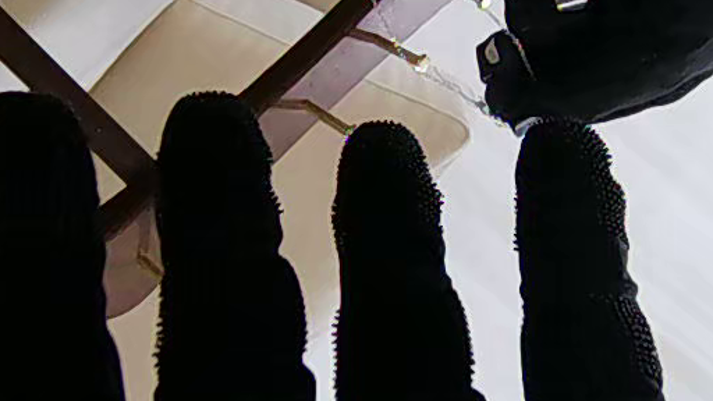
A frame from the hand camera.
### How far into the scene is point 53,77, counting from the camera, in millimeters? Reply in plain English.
Point 53,77 sits about 301 millimetres away.

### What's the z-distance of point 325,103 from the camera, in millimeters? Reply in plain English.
334 millimetres, roughly.

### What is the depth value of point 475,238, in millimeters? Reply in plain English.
About 543 millimetres from the camera.

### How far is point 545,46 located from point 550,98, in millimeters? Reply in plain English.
Roughly 22 millimetres.

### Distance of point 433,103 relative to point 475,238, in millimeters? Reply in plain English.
~100 millimetres

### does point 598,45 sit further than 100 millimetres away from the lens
yes

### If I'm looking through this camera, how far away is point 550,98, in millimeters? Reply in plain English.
The depth is 314 millimetres.

